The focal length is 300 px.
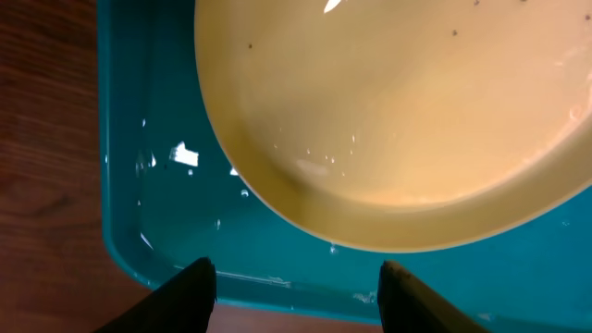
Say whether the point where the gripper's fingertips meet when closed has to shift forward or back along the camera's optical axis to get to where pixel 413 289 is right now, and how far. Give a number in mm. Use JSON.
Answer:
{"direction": "back", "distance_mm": 23}

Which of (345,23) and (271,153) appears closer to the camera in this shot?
(345,23)

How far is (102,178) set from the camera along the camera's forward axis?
135 millimetres

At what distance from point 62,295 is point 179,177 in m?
0.139

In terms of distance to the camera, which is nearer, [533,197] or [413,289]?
[413,289]

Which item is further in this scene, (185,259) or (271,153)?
(185,259)

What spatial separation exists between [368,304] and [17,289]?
23.9 centimetres

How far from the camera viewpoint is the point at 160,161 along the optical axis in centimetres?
14.8

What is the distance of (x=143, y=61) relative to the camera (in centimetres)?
12.0

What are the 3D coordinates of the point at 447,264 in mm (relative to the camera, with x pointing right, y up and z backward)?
(101, -65, -202)

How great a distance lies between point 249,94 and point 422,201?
0.356 ft

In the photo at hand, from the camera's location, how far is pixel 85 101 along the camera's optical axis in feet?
0.434

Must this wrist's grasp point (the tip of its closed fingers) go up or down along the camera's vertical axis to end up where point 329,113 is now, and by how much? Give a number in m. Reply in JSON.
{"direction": "up", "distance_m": 0.058}

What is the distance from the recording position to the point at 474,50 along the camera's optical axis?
123 mm

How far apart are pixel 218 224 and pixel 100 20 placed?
0.366ft

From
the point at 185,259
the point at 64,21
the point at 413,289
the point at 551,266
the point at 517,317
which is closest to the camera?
the point at 413,289

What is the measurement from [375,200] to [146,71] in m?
0.126

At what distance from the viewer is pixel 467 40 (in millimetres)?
121

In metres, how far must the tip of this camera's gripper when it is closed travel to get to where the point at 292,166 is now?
0.066

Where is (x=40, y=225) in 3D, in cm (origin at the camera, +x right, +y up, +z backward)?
(-14.6, -3.3, -16.9)

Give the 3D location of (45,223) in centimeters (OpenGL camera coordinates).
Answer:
(-14.3, -3.2, -16.9)

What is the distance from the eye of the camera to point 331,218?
161 millimetres

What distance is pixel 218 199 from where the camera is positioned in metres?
0.163

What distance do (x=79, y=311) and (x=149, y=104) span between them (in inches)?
7.09

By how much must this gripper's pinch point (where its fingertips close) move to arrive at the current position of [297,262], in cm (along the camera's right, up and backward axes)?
(0.1, -2.7, -9.8)

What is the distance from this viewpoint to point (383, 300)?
0.303ft

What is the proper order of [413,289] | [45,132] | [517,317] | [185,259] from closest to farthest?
[413,289]
[45,132]
[185,259]
[517,317]
